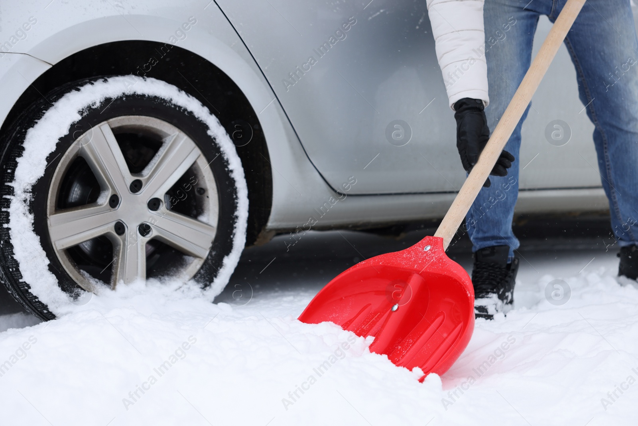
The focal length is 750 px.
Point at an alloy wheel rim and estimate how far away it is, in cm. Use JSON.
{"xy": [132, 204], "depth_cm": 168.5}
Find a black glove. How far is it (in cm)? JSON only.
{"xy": [476, 137], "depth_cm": 173.9}
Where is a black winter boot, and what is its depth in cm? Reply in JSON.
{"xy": [493, 281], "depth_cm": 190.8}
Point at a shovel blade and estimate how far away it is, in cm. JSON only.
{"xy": [404, 305], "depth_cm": 160.2}
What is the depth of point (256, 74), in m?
1.77
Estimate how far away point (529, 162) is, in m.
2.21
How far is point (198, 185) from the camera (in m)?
1.81
